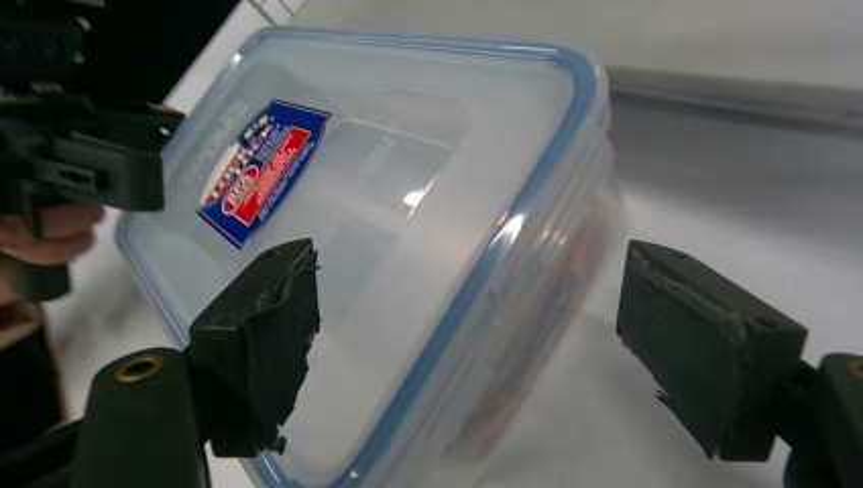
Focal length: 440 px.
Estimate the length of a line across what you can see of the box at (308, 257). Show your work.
Actual span ≈ 18.6 cm
Opposite edges: (120, 247), (589, 273)
Span in the image = sqrt((589 - 120)^2 + (273 - 247)^2) = 470 px
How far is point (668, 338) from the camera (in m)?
0.077
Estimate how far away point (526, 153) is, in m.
0.099
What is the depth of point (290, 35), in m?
0.185
